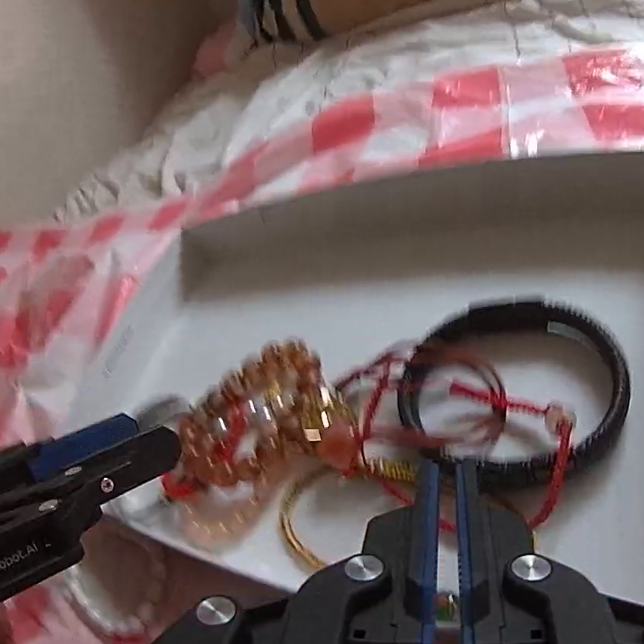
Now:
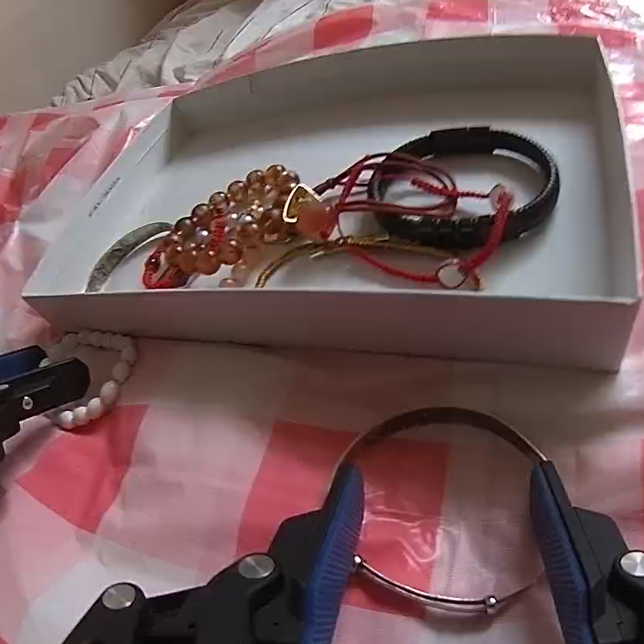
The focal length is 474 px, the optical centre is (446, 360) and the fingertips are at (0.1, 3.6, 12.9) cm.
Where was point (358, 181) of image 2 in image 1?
[387, 380]
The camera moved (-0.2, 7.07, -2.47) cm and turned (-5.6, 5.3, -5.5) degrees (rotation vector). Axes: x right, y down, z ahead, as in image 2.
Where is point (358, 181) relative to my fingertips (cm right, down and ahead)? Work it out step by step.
Match in image 1: (387, 380)
Lens distortion: too large to triangulate
Depth ~ 20.6 cm
Right of the camera ~ -4.1 cm
Down from the camera ~ -8.3 cm
Offset = (right, down, depth) - fingertips = (-4.1, -8.3, 20.6) - (0.1, 3.6, 12.9) = (-4.2, -11.9, 7.7) cm
Between the fingers? no
